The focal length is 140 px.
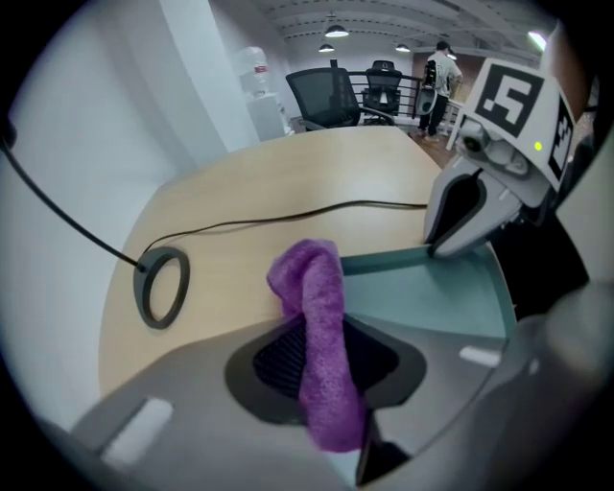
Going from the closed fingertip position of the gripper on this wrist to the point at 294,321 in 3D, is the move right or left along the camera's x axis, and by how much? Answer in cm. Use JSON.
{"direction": "left", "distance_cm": 2.0}

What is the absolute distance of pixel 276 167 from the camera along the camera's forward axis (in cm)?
27.8

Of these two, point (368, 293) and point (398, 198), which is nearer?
point (368, 293)

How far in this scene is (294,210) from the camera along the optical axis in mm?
209

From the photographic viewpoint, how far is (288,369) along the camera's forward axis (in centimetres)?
7.8

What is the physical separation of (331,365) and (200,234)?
275mm

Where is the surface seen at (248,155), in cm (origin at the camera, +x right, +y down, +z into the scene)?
(-16.8, -23.9, 34.0)

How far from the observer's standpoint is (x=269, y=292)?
0.506 ft

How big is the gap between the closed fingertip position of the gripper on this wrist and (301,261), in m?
0.04

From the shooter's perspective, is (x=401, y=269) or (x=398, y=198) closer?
(x=401, y=269)

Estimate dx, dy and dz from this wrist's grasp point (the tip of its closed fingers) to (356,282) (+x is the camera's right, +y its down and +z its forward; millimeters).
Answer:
(39, -13, 32)

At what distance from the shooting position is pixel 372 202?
193 mm

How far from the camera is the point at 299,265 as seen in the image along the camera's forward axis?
0.392 feet

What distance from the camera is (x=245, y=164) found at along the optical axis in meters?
0.32

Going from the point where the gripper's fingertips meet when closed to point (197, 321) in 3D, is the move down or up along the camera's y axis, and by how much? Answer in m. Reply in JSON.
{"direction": "down", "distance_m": 0.048}

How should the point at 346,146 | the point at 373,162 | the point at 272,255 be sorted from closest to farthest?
the point at 272,255, the point at 373,162, the point at 346,146

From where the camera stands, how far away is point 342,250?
0.546 ft

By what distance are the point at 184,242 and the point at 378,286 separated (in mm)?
320

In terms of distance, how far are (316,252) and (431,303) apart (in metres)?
0.13

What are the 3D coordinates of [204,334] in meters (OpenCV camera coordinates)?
(-0.129, 0.111, 0.135)

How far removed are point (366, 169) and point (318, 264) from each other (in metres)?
0.21

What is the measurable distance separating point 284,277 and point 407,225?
0.537 ft

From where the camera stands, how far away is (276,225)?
0.20m

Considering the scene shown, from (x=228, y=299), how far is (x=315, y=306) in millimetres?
118

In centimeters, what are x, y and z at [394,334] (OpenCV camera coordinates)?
(4.4, 4.8, 6.2)

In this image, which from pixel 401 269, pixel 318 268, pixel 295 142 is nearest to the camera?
pixel 318 268

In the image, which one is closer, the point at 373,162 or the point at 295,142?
the point at 373,162
